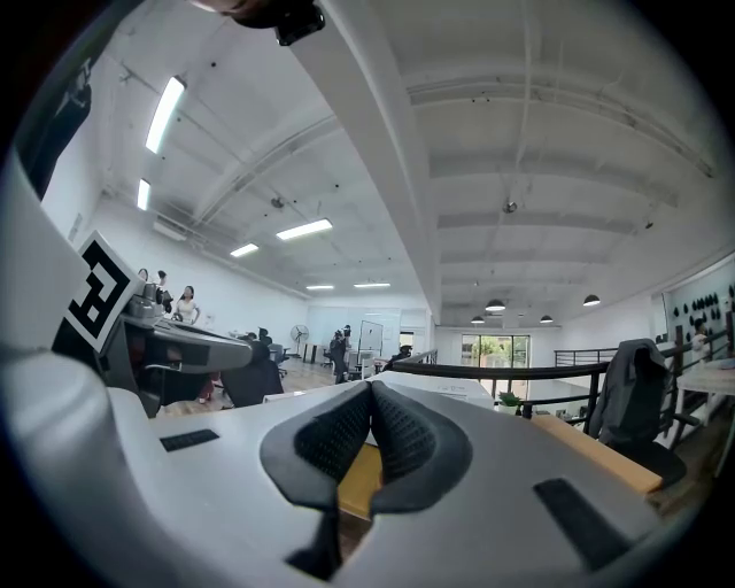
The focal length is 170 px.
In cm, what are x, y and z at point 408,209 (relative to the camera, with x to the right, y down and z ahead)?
(34.7, -78.0, 144.8)

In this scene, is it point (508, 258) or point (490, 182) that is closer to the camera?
point (490, 182)

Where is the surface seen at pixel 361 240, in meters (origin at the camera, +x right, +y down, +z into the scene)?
(-0.275, -1.822, 5.511)

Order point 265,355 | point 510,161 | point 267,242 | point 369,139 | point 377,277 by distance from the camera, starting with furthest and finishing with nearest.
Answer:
1. point 377,277
2. point 267,242
3. point 510,161
4. point 265,355
5. point 369,139

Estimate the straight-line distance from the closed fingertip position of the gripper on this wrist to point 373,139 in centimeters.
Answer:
122.9

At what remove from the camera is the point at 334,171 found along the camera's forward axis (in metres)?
3.051

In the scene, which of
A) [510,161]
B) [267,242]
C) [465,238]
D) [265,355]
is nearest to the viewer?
[265,355]

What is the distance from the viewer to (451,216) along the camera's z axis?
12.829 ft

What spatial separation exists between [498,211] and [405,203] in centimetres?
363.4

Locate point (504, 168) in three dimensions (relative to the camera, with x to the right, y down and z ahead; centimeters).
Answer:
(246.9, -234.7, 226.6)

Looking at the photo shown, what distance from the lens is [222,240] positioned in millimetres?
5259

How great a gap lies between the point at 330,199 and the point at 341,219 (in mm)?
798

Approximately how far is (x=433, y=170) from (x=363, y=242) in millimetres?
3266

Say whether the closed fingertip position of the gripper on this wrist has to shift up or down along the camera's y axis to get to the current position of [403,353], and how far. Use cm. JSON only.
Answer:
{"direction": "down", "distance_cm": 114.2}

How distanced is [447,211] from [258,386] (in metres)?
4.725

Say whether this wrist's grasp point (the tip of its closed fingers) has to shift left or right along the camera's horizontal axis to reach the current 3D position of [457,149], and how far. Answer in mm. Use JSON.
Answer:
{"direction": "right", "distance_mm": 1499}

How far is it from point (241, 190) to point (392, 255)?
4.980 meters

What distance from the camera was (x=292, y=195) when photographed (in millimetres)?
3707

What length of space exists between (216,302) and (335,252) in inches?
198.47

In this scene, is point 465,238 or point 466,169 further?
point 465,238

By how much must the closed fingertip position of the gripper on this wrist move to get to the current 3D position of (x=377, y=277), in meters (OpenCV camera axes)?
(0.364, -0.946, 7.978)

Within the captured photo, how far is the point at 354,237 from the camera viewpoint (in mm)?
5359

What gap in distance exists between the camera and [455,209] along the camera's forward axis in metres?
3.651

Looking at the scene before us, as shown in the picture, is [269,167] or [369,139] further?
[269,167]

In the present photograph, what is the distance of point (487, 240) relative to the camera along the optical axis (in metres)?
4.438

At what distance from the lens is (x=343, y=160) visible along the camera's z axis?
109.55 inches

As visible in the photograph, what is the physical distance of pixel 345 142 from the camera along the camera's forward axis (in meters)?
2.433
